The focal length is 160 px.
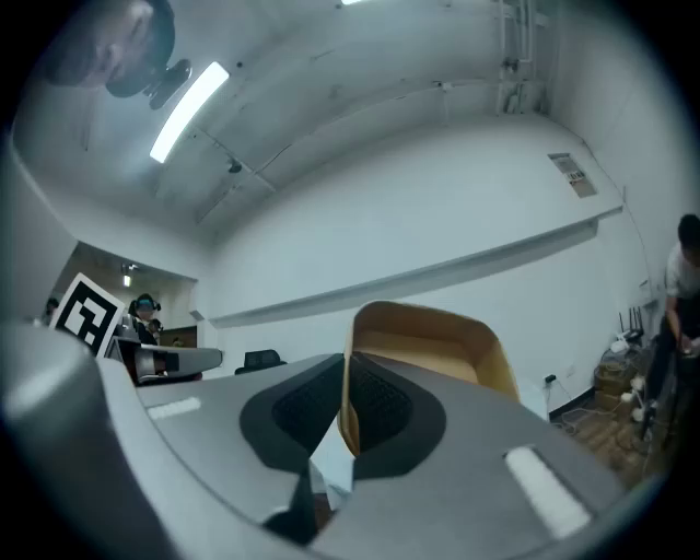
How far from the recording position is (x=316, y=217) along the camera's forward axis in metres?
1.67

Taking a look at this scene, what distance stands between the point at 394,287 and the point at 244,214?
99.73 inches

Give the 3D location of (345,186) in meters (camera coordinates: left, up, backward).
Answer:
(0.057, 0.950, -1.624)

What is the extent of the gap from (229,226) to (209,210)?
0.46 metres

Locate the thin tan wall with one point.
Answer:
[438,338]

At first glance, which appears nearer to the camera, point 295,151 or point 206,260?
point 295,151

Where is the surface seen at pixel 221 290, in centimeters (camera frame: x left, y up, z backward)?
(193.7, -21.3, -211.6)

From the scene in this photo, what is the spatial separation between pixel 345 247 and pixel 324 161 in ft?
4.09

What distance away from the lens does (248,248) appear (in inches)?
79.85

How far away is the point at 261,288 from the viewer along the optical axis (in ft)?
5.72

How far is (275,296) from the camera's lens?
162.9cm

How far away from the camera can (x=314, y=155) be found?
66.86 inches

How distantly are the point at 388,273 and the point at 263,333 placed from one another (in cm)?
159.5

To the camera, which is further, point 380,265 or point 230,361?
point 230,361

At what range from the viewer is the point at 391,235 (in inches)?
51.48

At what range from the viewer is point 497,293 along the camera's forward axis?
1017 mm

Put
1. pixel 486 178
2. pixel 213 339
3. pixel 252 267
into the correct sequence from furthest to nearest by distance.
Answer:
1. pixel 213 339
2. pixel 252 267
3. pixel 486 178

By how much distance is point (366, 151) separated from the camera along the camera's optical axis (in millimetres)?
1639
